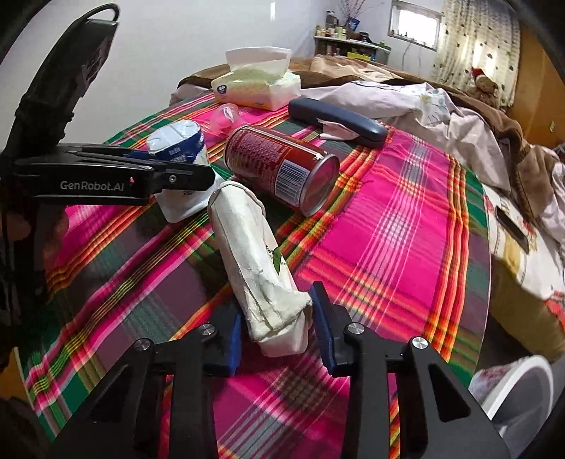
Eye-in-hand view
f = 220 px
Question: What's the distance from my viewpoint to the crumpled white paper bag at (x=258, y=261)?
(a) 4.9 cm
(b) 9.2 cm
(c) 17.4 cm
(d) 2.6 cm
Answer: (b) 9.2 cm

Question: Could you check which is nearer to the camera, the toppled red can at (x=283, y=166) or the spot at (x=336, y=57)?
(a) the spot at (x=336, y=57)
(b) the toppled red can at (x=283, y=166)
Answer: (b) the toppled red can at (x=283, y=166)

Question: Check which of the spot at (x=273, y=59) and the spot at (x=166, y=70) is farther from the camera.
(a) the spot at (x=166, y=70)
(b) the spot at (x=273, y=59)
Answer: (a) the spot at (x=166, y=70)

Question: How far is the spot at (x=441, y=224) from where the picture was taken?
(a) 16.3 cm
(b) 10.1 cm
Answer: (a) 16.3 cm

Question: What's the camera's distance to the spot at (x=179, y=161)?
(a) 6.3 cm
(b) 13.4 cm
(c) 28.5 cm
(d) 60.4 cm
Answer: (b) 13.4 cm

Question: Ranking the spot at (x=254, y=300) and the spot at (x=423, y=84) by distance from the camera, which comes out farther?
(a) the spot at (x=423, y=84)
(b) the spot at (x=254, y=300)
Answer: (a) the spot at (x=423, y=84)

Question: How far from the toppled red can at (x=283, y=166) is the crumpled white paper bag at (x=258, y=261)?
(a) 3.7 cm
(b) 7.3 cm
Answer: (b) 7.3 cm

